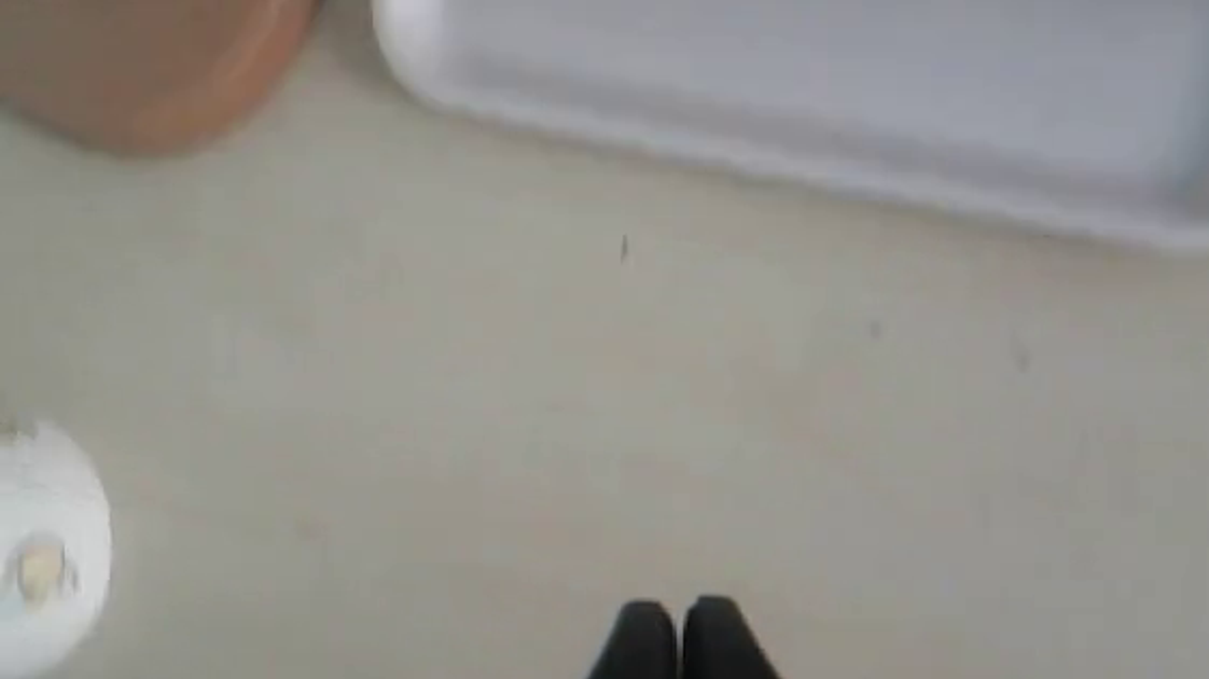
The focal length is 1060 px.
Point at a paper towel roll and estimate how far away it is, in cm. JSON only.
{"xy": [54, 511], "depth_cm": 35.0}
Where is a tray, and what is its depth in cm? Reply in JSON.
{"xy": [1128, 85], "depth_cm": 29.4}
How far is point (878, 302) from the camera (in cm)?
30.9
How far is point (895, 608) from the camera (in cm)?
30.2
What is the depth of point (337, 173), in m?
0.351
